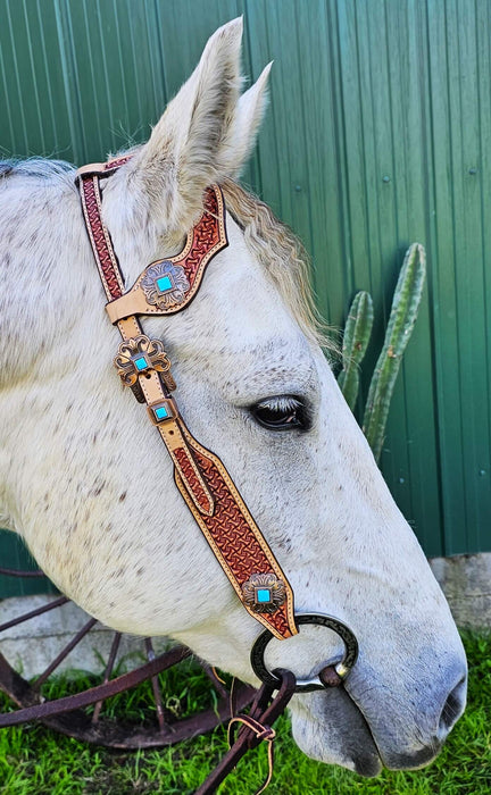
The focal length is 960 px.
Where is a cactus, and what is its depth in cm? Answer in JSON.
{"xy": [394, 345], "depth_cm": 134.6}
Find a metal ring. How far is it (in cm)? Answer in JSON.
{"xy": [307, 683], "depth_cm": 79.1}
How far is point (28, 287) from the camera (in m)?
0.737
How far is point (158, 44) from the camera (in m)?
1.314
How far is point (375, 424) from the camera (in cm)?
136.0
